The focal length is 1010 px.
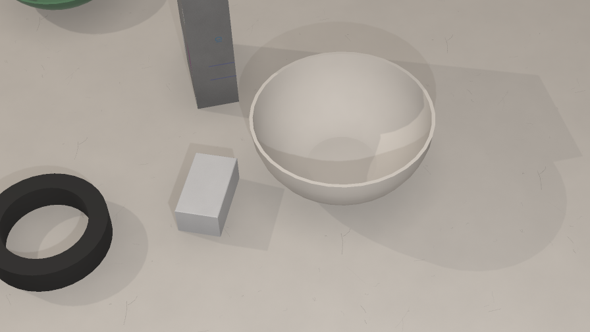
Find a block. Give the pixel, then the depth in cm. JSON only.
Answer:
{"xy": [207, 194], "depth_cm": 86.7}

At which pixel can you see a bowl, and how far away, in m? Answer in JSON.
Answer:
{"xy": [342, 126], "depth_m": 0.943}

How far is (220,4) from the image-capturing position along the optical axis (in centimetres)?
88.2

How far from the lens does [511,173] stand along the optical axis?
2.980 ft

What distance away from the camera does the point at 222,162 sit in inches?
35.07

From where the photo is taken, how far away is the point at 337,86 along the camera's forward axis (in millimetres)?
940

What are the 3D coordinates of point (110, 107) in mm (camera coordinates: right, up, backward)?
(-179, 57, -979)

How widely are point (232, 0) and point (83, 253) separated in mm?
363

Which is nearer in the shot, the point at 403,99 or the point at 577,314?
the point at 577,314

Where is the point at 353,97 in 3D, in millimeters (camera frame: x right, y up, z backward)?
(55, 64, -941)

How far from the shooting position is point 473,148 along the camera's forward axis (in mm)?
929

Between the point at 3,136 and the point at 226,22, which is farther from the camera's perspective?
the point at 3,136

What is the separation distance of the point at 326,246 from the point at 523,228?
0.170 meters

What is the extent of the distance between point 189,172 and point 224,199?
0.043m

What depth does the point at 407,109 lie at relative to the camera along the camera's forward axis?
2.998ft

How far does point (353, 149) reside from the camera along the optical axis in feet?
3.045

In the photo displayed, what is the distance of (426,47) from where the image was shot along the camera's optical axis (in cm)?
102.0

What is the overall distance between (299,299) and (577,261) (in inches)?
9.23

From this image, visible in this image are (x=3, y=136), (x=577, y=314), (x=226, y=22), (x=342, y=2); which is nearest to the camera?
(x=577, y=314)
